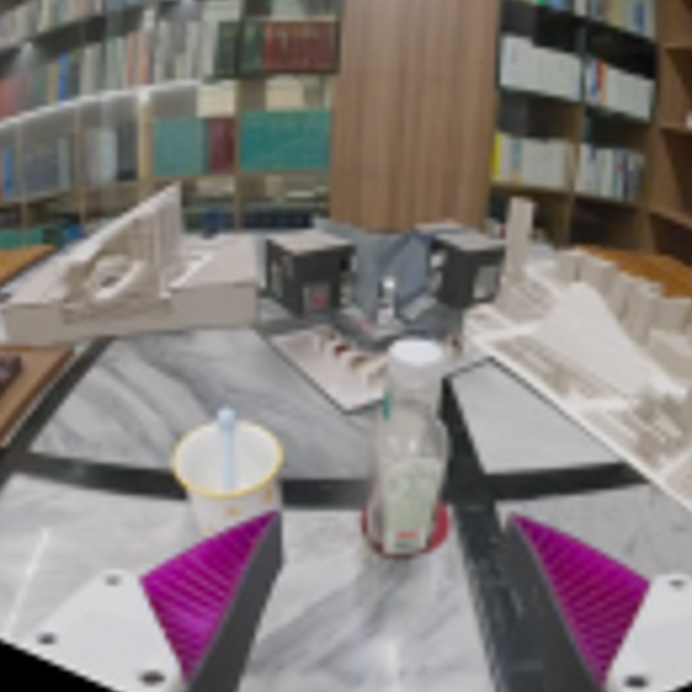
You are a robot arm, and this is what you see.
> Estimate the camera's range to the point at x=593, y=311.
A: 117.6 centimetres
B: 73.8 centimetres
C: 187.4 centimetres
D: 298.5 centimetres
B
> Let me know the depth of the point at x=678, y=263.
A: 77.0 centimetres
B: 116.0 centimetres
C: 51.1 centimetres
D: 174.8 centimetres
D
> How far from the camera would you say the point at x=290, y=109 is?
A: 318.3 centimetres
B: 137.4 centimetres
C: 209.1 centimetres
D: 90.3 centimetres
C
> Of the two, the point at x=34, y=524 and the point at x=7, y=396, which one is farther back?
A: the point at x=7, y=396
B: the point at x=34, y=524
A
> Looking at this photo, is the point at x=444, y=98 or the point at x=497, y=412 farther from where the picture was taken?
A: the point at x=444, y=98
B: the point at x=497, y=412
A
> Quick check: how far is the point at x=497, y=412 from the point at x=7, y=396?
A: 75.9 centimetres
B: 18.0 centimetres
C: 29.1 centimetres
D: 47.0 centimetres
A
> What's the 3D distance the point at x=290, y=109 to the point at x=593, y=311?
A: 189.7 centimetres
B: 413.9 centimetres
A
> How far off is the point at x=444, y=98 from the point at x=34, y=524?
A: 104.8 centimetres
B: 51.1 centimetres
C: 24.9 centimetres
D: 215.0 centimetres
D
